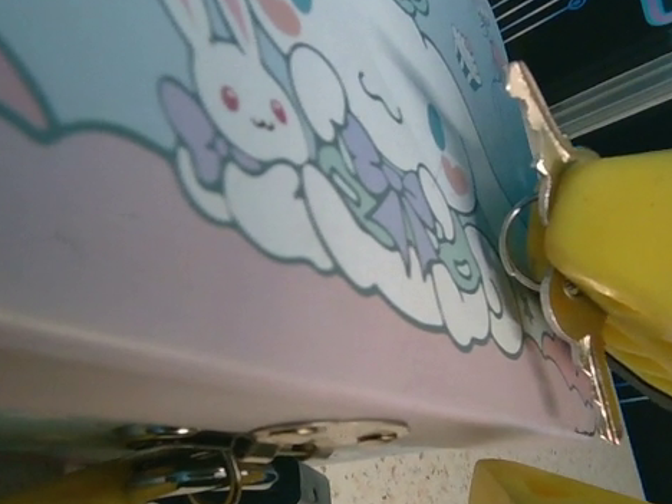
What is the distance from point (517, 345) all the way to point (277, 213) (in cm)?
5.0

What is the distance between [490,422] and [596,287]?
2.7 cm

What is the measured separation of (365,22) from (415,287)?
0.036m

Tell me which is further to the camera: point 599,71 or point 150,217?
point 599,71

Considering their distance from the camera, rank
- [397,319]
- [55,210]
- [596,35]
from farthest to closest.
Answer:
[596,35]
[397,319]
[55,210]

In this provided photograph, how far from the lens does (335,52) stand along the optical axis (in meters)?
0.062

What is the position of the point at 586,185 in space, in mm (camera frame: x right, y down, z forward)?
(35, -9, 81)

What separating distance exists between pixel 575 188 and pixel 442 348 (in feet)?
0.121

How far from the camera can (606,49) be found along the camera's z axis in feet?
2.208

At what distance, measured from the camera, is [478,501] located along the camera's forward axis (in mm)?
87

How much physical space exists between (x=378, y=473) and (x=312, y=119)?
15.0 centimetres

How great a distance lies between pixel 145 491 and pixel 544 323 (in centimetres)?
6.9

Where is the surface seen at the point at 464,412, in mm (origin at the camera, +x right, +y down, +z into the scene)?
(14, 18, 61)

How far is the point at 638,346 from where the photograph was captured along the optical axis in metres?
0.096

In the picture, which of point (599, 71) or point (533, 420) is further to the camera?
point (599, 71)

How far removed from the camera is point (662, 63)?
0.693 m

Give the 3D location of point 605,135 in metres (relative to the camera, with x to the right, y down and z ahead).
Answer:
(0.343, -0.148, 0.736)

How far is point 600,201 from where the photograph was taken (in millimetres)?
80

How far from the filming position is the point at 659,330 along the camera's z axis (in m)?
0.080

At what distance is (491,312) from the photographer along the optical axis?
7.6 cm

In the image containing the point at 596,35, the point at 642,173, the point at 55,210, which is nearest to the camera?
the point at 55,210

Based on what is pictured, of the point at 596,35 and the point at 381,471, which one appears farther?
the point at 596,35

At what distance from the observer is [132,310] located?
3.2 centimetres
